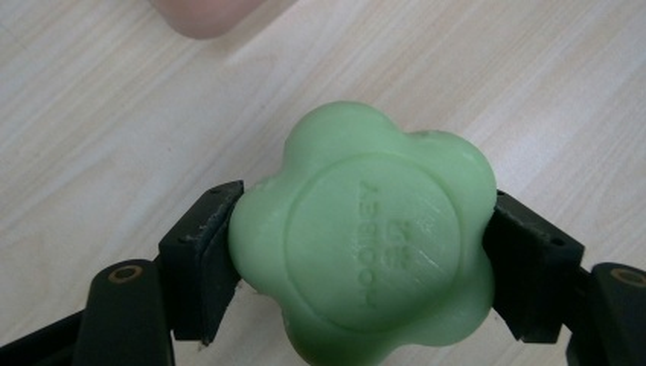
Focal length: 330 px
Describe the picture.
A black two-jawed gripper holds a light green, flower-shaped object with raised lettering over a pale wood-grain surface, with part of a pinkish object at the top edge.
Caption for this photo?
Gripper holding a green flower-shaped object
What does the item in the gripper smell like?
I can't tell its smell from a photo.
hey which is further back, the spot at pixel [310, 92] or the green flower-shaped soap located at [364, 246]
The spot at pixel [310, 92].
